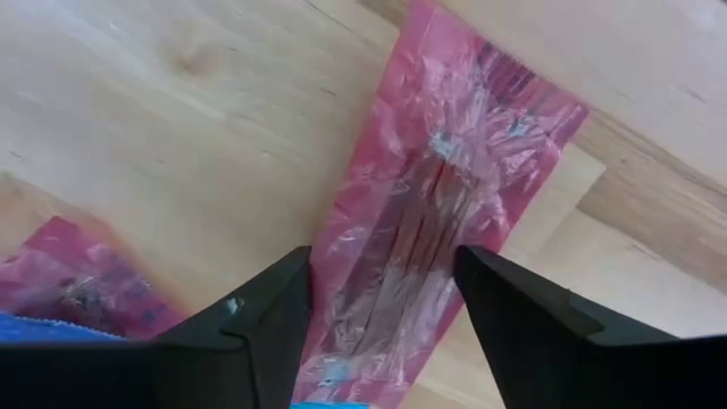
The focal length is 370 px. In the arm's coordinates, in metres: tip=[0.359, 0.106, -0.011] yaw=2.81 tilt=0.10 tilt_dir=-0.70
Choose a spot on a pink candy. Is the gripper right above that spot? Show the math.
Pink candy: at (437, 216)
Spot straight below the gripper: (396, 265)
Gap right in the picture ≈ 0.010 m
Gap up in the picture ≈ 0.018 m
Picture right, in the arm's axes = (cos(yaw), sin(yaw)) = (cos(2.81), sin(2.81)) = (-0.946, 0.326)
Picture up, in the arm's axes = (-sin(yaw), cos(yaw)) = (-0.326, -0.946)
Move = gap right · picture right + gap up · picture up = 0.010 · (-0.946, 0.326) + 0.018 · (-0.326, -0.946) = (-0.015, -0.014) m
Goal = tip + move = (0.359, 0.106) + (-0.015, -0.014) = (0.344, 0.092) m
Distance to move = √((-0.015)² + (-0.014)²) = 0.021 m
Lined up (within 0.02 m)? 0.021 ≥ 0.02, so no
